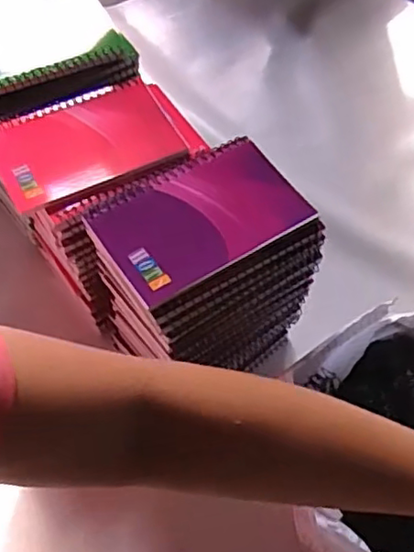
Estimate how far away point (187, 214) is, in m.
0.391
